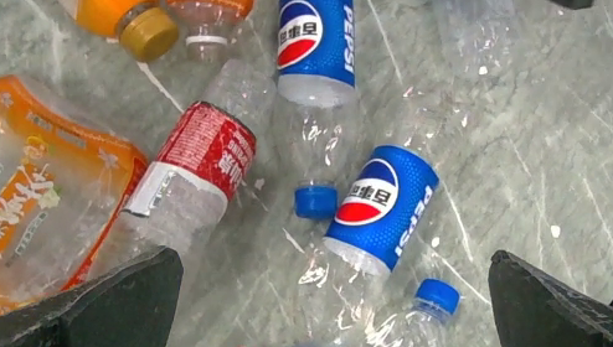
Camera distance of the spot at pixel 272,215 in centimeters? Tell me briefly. Somewhere near 40.0 cm.
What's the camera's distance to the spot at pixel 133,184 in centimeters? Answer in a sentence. The depth is 34.3 cm.
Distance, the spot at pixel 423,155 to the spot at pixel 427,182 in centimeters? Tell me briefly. Roughly 6.8 cm in a straight line.
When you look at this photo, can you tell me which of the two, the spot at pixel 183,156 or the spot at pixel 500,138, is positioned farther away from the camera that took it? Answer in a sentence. The spot at pixel 500,138 is the farther one.
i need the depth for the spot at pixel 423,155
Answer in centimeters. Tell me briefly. 42.9 cm from the camera.
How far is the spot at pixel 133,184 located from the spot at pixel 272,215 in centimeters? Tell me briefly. Straight line: 10.3 cm.
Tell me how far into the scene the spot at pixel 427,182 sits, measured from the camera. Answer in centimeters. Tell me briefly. Close to 36.6 cm.
